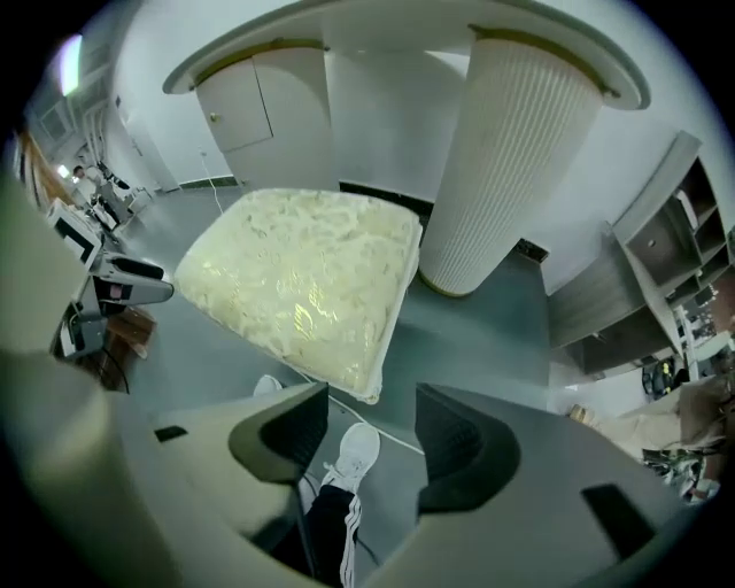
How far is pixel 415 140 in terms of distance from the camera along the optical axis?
55.9 centimetres

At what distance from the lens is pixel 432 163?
61.4 centimetres

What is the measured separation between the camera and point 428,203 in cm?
78.0

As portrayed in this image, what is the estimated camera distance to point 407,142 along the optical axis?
58.0 centimetres
